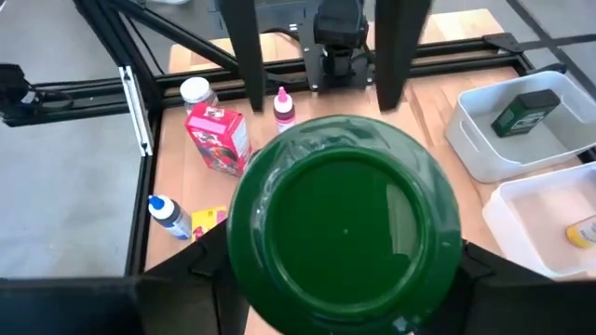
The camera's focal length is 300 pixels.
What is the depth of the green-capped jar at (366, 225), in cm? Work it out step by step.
True size: about 4.8 cm
Edges: (228, 225), (459, 225)
Size in the image = 459 - 228 = 231 px
Distance from the camera = focal length * true size / size in the image = 300 * 4.8 / 231 = 6.2 cm
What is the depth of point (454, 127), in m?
0.501
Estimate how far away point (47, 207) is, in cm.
141.6
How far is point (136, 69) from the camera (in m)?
0.509
